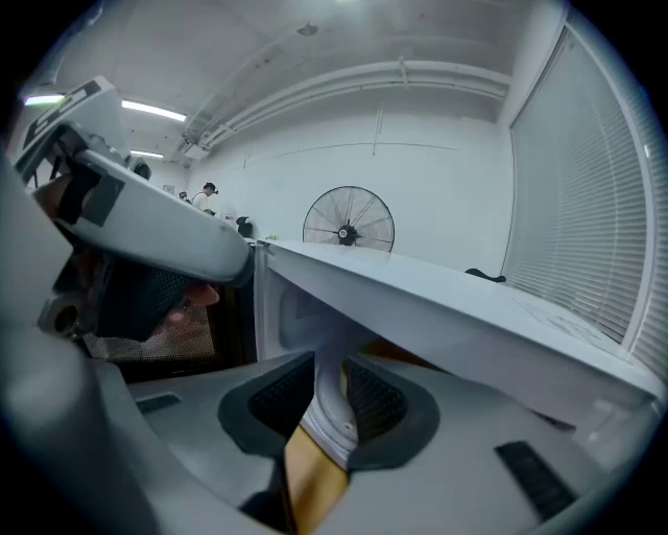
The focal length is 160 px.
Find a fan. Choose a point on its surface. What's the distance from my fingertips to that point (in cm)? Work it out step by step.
Where the fingertips would meet: pixel (324, 346), depth ≈ 10.7 cm
Fan: pixel (349, 216), depth ≈ 129.1 cm
Ahead = object depth − fingertip depth = 129.1 − 10.7 = 118.4 cm
Right of the fingertips ≈ 13.6 cm
Down from the fingertips ≈ -52.1 cm
Total distance = √(ahead² + right² + down²) = √(118.4² + 13.6² + (-52.1)²) = 130.1 cm
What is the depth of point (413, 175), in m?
1.322
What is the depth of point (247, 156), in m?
2.295
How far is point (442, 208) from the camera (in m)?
1.231
